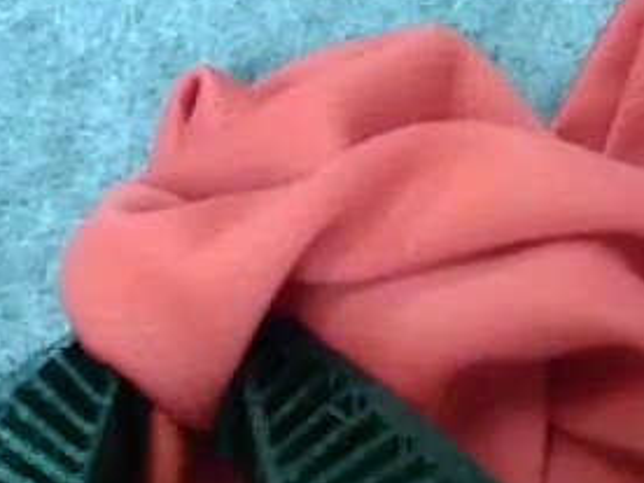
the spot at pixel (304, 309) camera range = 124 millimeters
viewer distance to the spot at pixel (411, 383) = 121 millimeters
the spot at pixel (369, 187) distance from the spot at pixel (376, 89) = 14 millimeters
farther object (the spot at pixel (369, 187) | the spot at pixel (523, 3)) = the spot at pixel (523, 3)
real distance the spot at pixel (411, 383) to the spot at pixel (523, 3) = 62 millimeters
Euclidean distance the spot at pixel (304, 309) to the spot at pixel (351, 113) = 24 millimeters
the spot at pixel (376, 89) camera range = 127 millimeters
